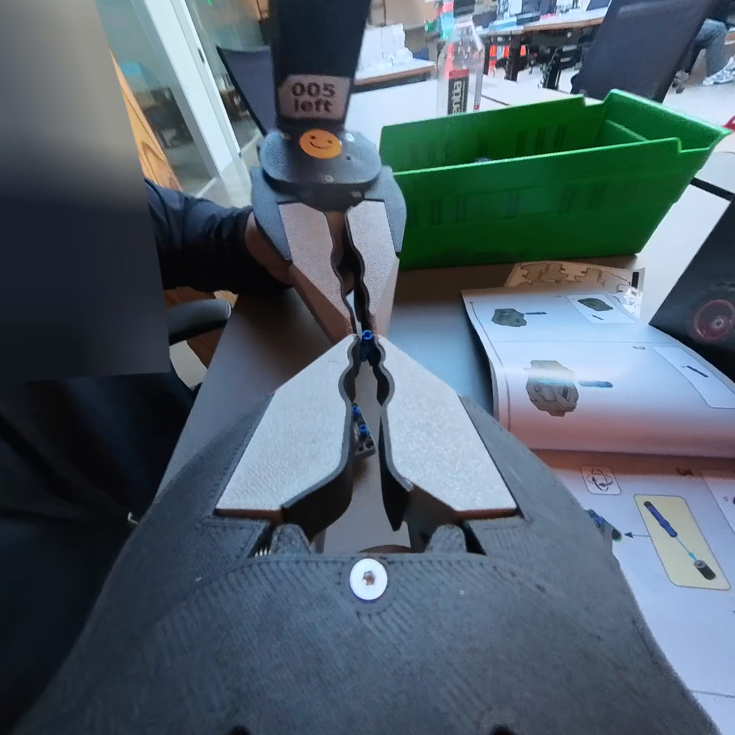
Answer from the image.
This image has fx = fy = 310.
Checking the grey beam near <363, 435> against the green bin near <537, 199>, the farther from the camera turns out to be the green bin.
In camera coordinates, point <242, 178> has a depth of 3701 mm.
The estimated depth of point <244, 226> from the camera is 294 mm.
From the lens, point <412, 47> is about 4735 mm away.
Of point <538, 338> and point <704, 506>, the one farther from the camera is point <538, 338>.
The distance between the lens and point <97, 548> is 213 mm.
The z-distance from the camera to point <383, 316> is 164 mm.
